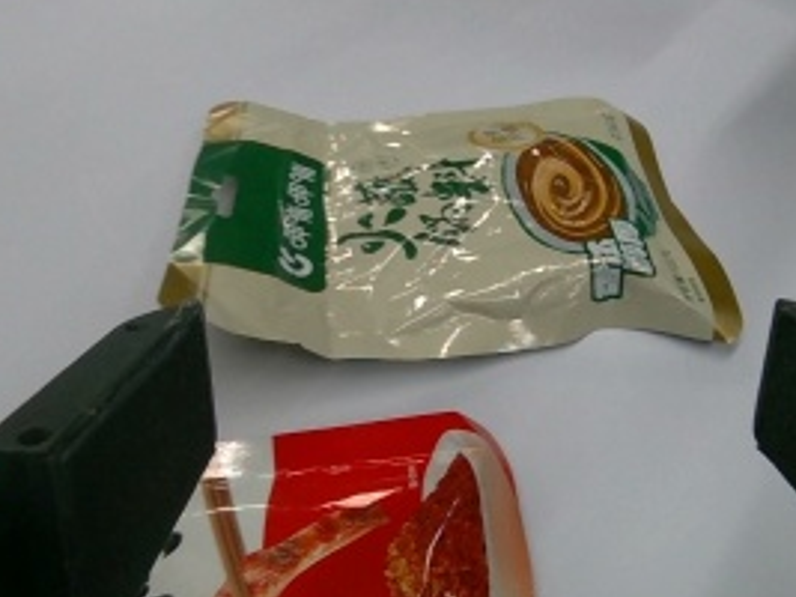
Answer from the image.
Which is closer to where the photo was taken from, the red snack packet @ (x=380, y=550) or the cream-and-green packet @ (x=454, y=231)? red snack packet
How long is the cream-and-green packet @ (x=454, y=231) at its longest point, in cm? 17.5
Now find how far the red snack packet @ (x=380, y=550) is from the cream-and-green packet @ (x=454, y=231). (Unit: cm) 11.2
